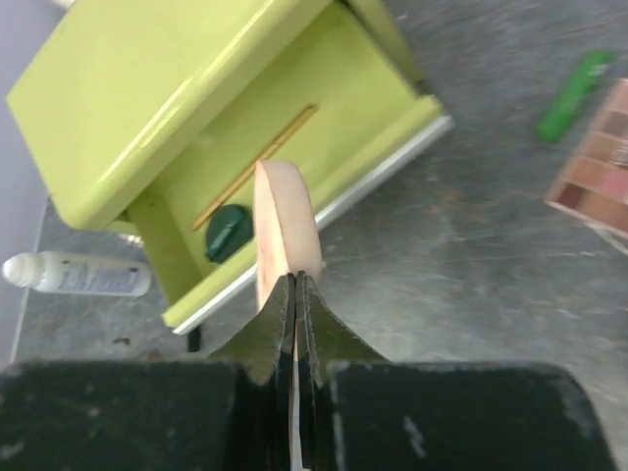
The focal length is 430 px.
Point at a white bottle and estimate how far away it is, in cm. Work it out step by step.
Location: (53, 272)
Edge pixels: (75, 293), (78, 254)
Size in pixels = √((78 - 75)² + (293 - 254)²) = 39 px
True size ≈ 4.1 cm
Distance from the camera = focal length × true size / size in pixels = 430 × 4.1 / 39 = 45.2 cm
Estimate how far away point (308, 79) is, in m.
0.345
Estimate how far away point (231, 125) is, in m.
0.377
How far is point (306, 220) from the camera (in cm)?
15.2
